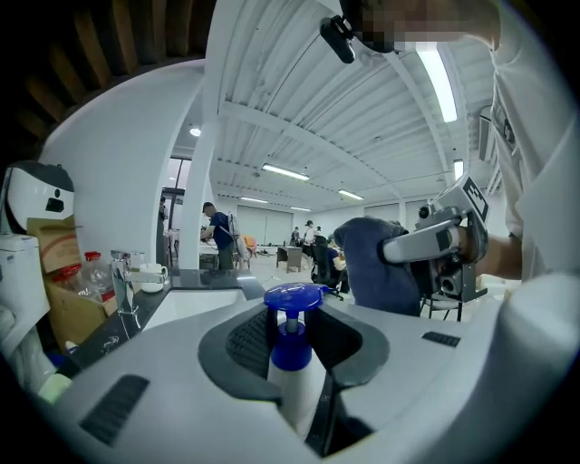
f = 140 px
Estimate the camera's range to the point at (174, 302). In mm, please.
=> 360 mm
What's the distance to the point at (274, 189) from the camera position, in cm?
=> 434.2 cm
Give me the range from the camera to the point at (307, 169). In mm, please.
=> 3278 mm
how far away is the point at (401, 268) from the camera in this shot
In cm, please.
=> 12.6 cm
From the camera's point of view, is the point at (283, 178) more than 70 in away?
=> Yep
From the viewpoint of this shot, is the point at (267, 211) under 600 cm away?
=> Yep
